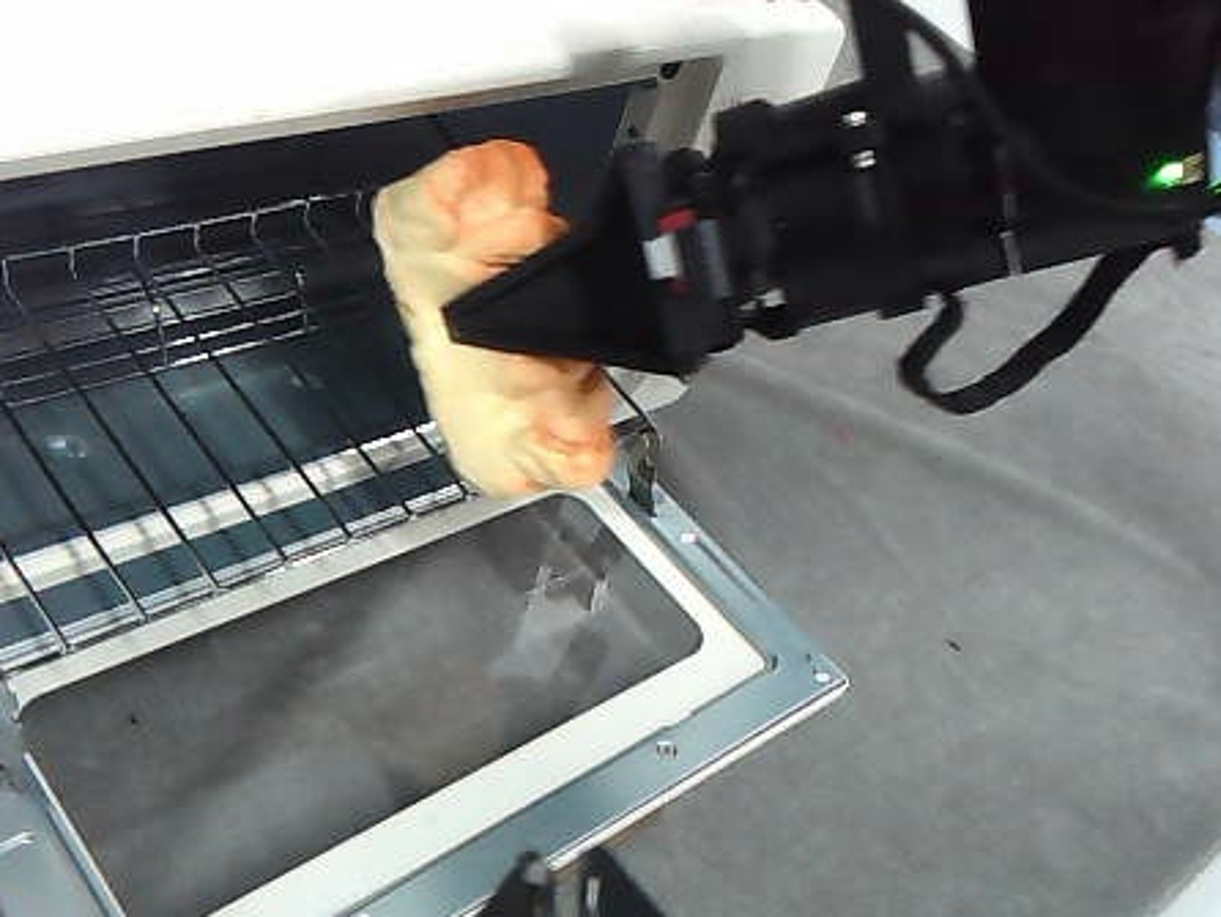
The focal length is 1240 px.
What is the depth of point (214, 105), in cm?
29.7
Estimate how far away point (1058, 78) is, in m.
0.277
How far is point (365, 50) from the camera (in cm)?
32.8
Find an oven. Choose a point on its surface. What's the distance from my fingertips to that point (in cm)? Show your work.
Where the fingertips would meet: pixel (578, 888), depth ≈ 12.3 cm
Oven: pixel (149, 526), depth ≈ 42.4 cm
Ahead = object depth − fingertip depth = 42.4 − 12.3 = 30.1 cm
Right of the fingertips ≈ -14.4 cm
Down from the fingertips ≈ -5.1 cm
Distance = √(ahead² + right² + down²) = √(30.1² + (-14.4)² + (-5.1)²) = 33.8 cm
